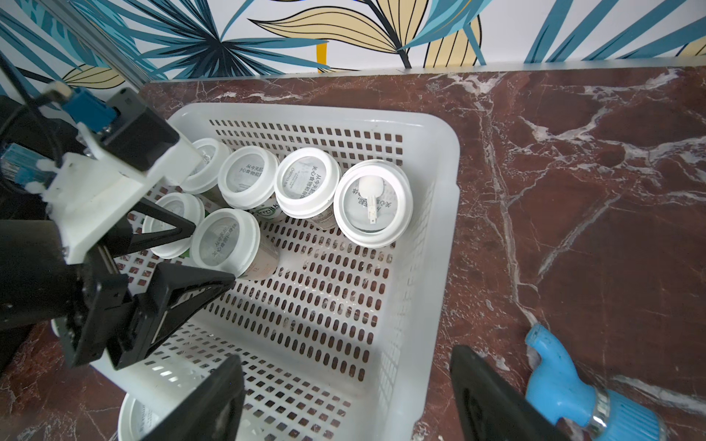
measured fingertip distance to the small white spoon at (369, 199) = 15.0 centimetres
